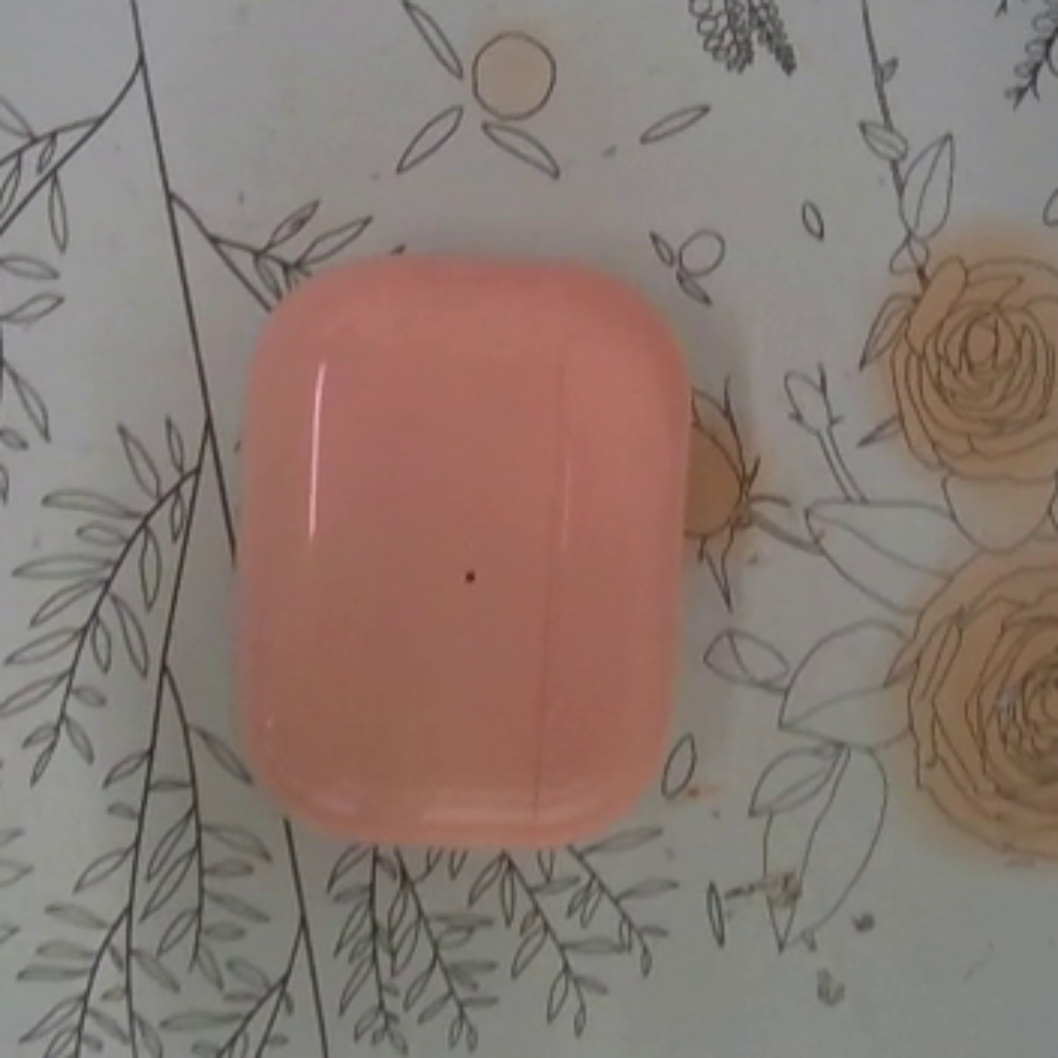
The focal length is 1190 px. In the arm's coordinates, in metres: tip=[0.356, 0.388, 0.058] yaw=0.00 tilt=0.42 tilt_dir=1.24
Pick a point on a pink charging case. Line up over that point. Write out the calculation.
Pink charging case: pixel (467, 551)
Going straight down, the gripper lands at: (497, 772)
Gap right in the picture ~ -0.002 m
Gap up in the picture ~ 0.022 m
Picture right, in the arm's axes = (cos(yaw), sin(yaw)) = (cos(0.00), sin(0.00)) = (1.000, 0.000)
Picture up, in the arm's axes = (-sin(yaw), cos(yaw)) = (0.000, 1.000)
Move = gap right * picture right + gap up * picture up = -0.002 * (1.000, 0.000) + 0.022 * (0.000, 1.000) = (-0.002, 0.022) m
Goal = tip + move = (0.356, 0.388) + (-0.002, 0.022) = (0.354, 0.410) m
Length of the move = sqrt((-0.002)**2 + 0.022**2) = 0.022 m
Lined up before moving (within 0.02 m)? 0.022 >= 0.02, so no
